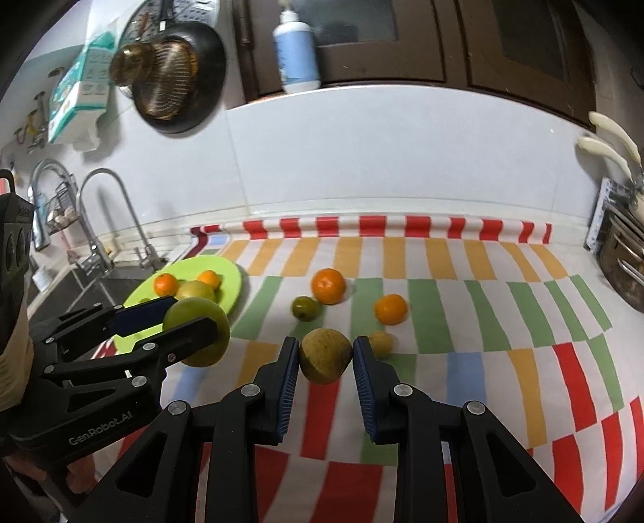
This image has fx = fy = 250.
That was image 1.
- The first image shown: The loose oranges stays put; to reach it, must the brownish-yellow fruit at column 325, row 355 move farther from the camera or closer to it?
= farther
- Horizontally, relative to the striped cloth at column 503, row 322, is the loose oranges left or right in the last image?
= left
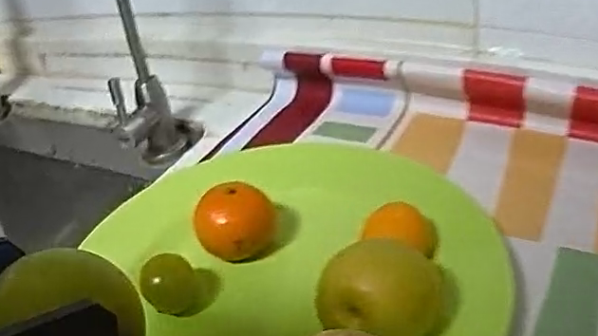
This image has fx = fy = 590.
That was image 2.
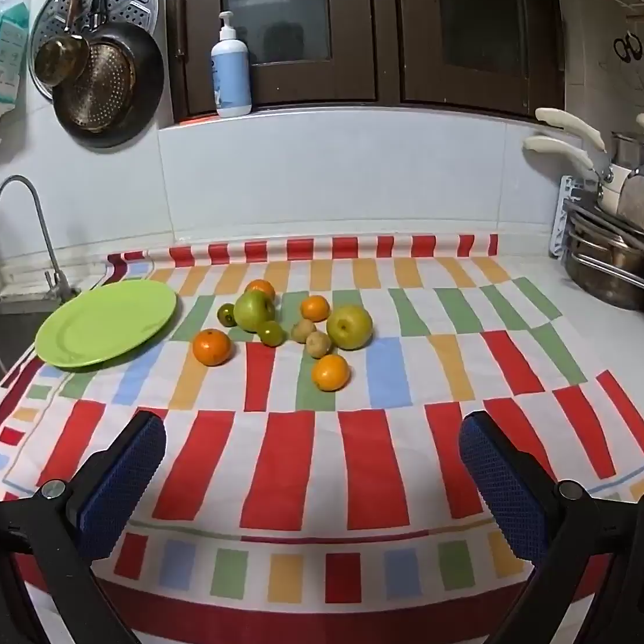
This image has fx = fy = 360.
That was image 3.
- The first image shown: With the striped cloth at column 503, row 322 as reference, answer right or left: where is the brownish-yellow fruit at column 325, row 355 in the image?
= left
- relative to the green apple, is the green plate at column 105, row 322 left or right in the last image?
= left
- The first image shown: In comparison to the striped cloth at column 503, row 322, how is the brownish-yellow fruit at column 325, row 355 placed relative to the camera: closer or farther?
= closer
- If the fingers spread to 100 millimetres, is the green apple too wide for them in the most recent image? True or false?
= false
